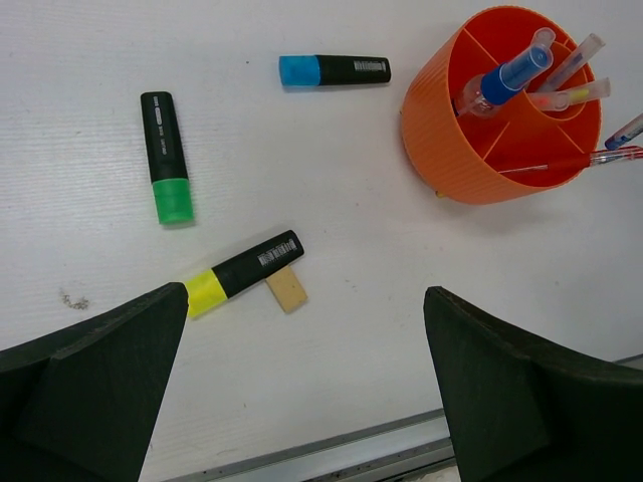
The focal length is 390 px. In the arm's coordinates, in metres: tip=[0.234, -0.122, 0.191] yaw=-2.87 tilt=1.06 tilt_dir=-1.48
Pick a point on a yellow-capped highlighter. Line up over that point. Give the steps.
Yellow-capped highlighter: pixel (244, 272)
Where the gripper would land: (244, 300)
Gap right in the image: about -0.002 m
Gap up in the image: about 0.021 m
Image right, in the arm's axes = (cos(yaw), sin(yaw)) = (cos(-2.87), sin(-2.87)) = (-0.963, -0.268)
Image up, in the arm's axes = (-sin(yaw), cos(yaw)) = (0.268, -0.963)
Move = gap right * image right + gap up * image up = -0.002 * (-0.963, -0.268) + 0.021 * (0.268, -0.963) = (0.008, -0.020) m
New position = tip + move = (0.234, -0.122) + (0.008, -0.020) = (0.242, -0.142) m
Distance to move = sqrt(0.008^2 + (-0.020)^2) = 0.022 m
Already lined up (within 0.02 m)? 0.022 >= 0.02, so no
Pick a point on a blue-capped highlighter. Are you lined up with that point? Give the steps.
Blue-capped highlighter: pixel (335, 69)
Where the gripper would land: (244, 300)
Gap right in the image: about 0.069 m
Gap up in the image: about 0.201 m
Image right, in the arm's axes = (cos(yaw), sin(yaw)) = (cos(-2.87), sin(-2.87)) = (-0.963, -0.268)
Image up, in the arm's axes = (-sin(yaw), cos(yaw)) = (0.268, -0.963)
Move = gap right * image right + gap up * image up = 0.069 * (-0.963, -0.268) + 0.201 * (0.268, -0.963) = (-0.013, -0.212) m
New position = tip + move = (0.234, -0.122) + (-0.013, -0.212) = (0.221, -0.334) m
Distance to move = sqrt((-0.013)^2 + (-0.212)^2) = 0.212 m
Lined up (within 0.02 m)? 0.212 >= 0.02, so no
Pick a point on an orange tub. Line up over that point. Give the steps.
Orange tub: pixel (457, 166)
Where the gripper would land: (244, 300)
Gap right in the image: about 0.151 m
Gap up in the image: about 0.103 m
Image right, in the arm's axes = (cos(yaw), sin(yaw)) = (cos(-2.87), sin(-2.87)) = (-0.963, -0.268)
Image up, in the arm's axes = (-sin(yaw), cos(yaw)) = (0.268, -0.963)
Move = gap right * image right + gap up * image up = 0.151 * (-0.963, -0.268) + 0.103 * (0.268, -0.963) = (-0.118, -0.140) m
New position = tip + move = (0.234, -0.122) + (-0.118, -0.140) = (0.116, -0.262) m
Distance to move = sqrt((-0.118)^2 + (-0.140)^2) = 0.183 m
Already lined up (within 0.02 m)? 0.183 >= 0.02, so no
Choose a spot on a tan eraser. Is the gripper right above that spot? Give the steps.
Tan eraser: pixel (286, 289)
Where the gripper would land: (244, 300)
Gap right in the image: about 0.032 m
Gap up in the image: about 0.009 m
Image right, in the arm's axes = (cos(yaw), sin(yaw)) = (cos(-2.87), sin(-2.87)) = (-0.963, -0.268)
Image up, in the arm's axes = (-sin(yaw), cos(yaw)) = (0.268, -0.963)
Move = gap right * image right + gap up * image up = 0.032 * (-0.963, -0.268) + 0.009 * (0.268, -0.963) = (-0.028, -0.017) m
New position = tip + move = (0.234, -0.122) + (-0.028, -0.017) = (0.206, -0.139) m
Distance to move = sqrt((-0.028)^2 + (-0.017)^2) = 0.033 m
Lined up (within 0.02 m)? 0.033 >= 0.02, so no
